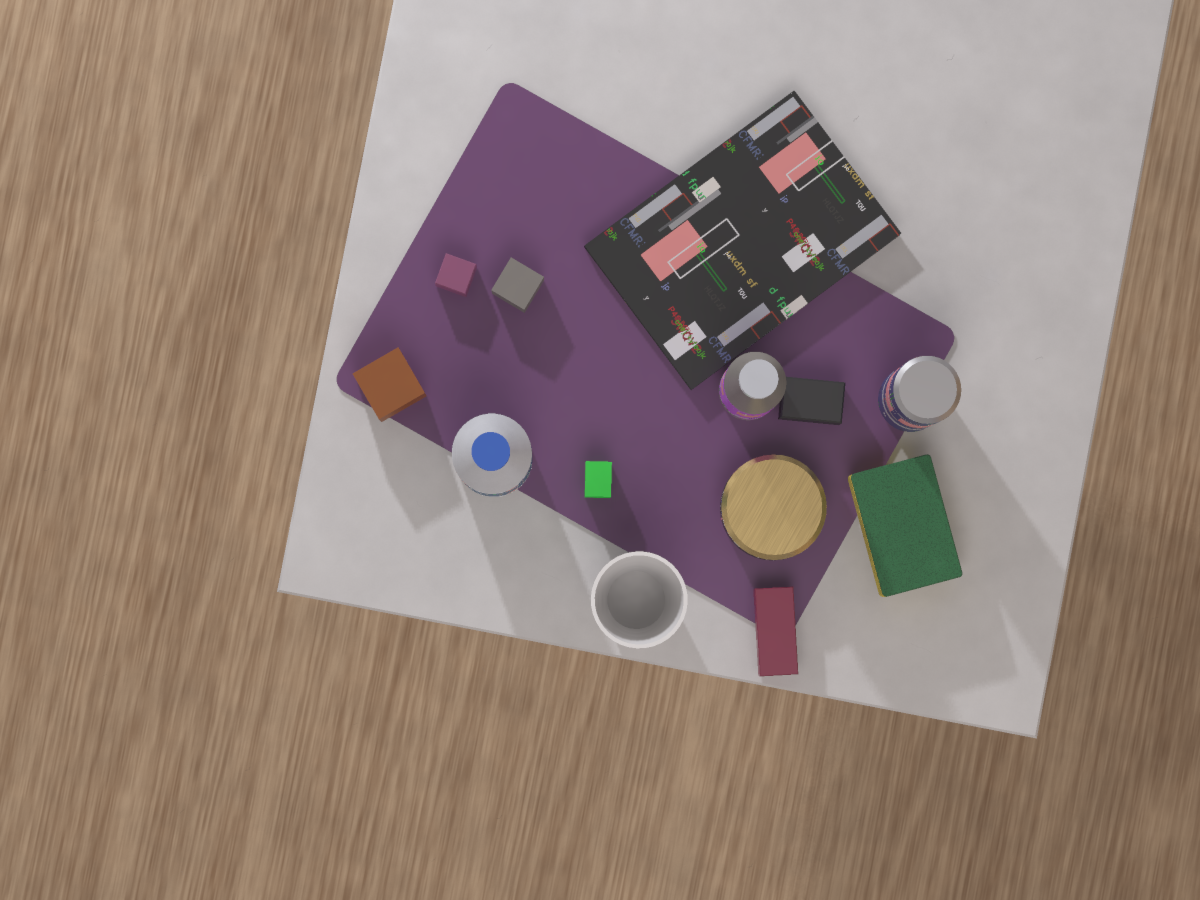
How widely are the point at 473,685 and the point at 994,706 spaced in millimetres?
793

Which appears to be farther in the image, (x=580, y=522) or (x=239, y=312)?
(x=239, y=312)

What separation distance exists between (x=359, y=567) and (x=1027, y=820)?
0.949 m

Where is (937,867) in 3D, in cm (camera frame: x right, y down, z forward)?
(34.0, 42.1, 337.7)

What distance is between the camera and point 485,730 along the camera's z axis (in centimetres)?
337.7

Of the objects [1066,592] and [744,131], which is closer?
[744,131]

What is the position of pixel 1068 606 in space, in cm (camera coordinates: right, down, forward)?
(47.4, 15.9, 339.0)

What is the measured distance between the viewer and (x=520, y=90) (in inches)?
107.95

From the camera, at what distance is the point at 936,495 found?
8.842 feet

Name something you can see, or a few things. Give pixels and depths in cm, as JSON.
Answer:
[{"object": "block", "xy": [598, 479], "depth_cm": 269.6}, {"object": "book", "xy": [742, 240], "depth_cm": 272.4}]

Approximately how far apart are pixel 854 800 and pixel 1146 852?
0.983 feet

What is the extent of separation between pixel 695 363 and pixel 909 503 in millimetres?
207

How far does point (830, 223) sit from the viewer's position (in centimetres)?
272.6

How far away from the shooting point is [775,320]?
272.1 centimetres

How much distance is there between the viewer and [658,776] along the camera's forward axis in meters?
3.377

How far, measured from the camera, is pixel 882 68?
274.9 centimetres

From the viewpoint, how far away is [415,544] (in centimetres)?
272.6

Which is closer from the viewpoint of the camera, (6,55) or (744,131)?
(744,131)
